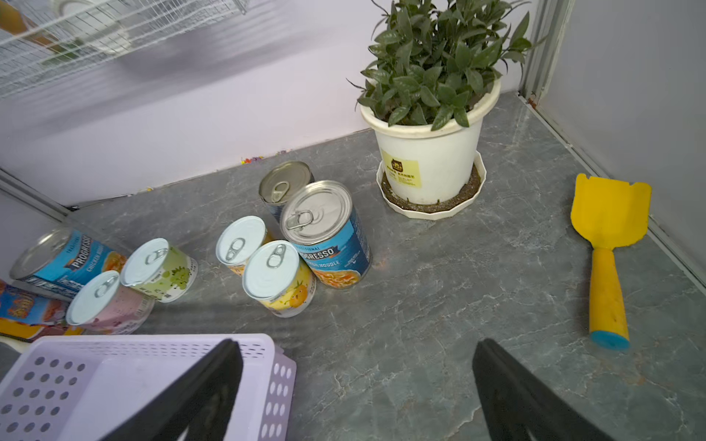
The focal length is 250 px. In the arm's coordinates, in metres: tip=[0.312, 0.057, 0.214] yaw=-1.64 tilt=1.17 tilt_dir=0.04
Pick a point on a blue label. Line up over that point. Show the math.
Blue label: pixel (337, 259)
Spot straight below the gripper: (404, 406)
Offset right in the picture ≈ -0.055 m
Offset up in the picture ≈ 0.122 m
Picture right, in the arm's axes = (cos(yaw), sin(yaw)) = (cos(-1.64), sin(-1.64)) = (-0.069, -0.998)
Picture up, in the arm's axes = (-sin(yaw), cos(yaw)) = (0.998, -0.069)
Move = offset right × picture right + offset up × picture up = -0.055 × (-0.069, -0.998) + 0.122 × (0.998, -0.069) = (0.126, 0.046) m
Target = tip + move = (0.312, 0.057) + (0.126, 0.046) = (0.438, 0.103) m
Distance to move = √(0.126² + 0.046²) = 0.134 m
Lined up before moving (within 0.02 m)? 0.134 ≥ 0.02, so no
